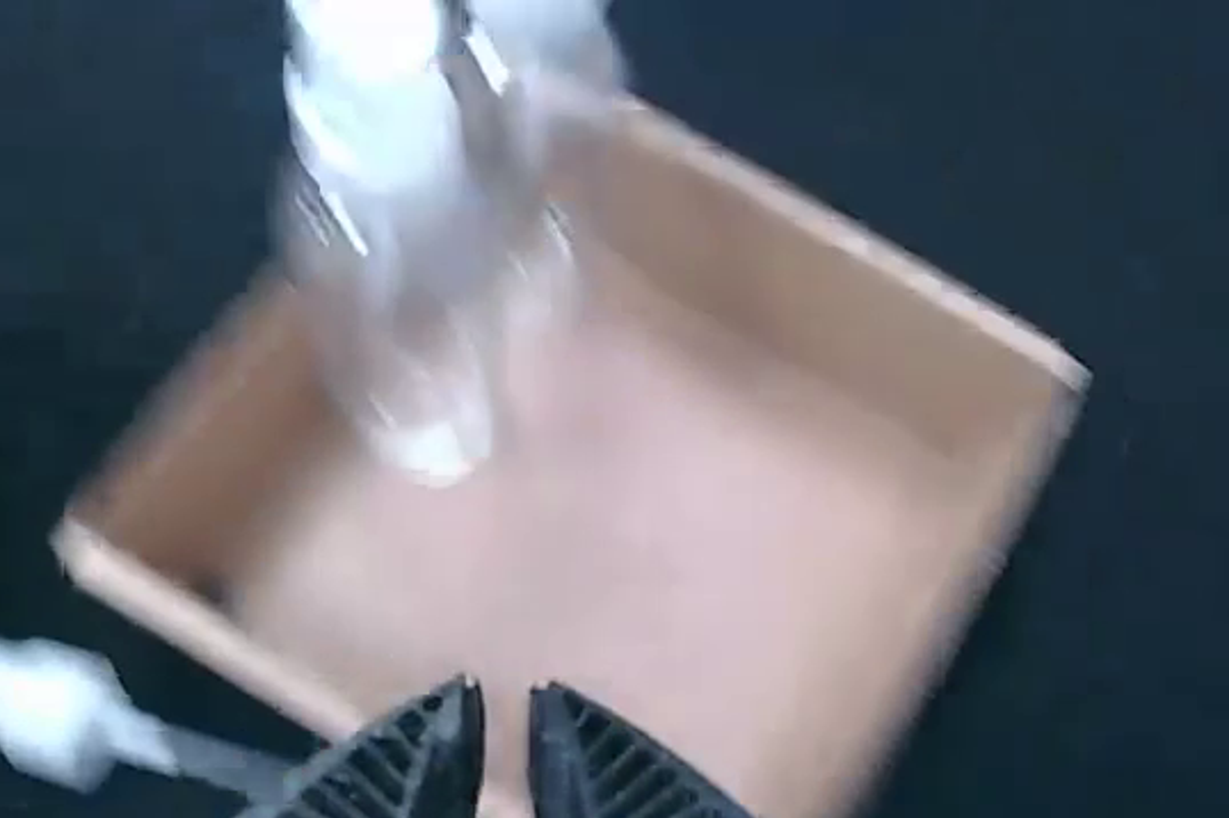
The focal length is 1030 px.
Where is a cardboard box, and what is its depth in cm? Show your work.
Position in the image: (741, 519)
Edge pixels: (457, 671), (750, 170)
Size in the image = sqrt((750 - 457)^2 + (671 - 170)^2) = 580 px
Actual size ≈ 12.9 cm
Depth = focal length * actual size / size in the image = 1030 * 12.9 / 580 = 22.9 cm
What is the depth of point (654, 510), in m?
0.252
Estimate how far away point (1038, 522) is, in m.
0.260
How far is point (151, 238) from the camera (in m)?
0.253
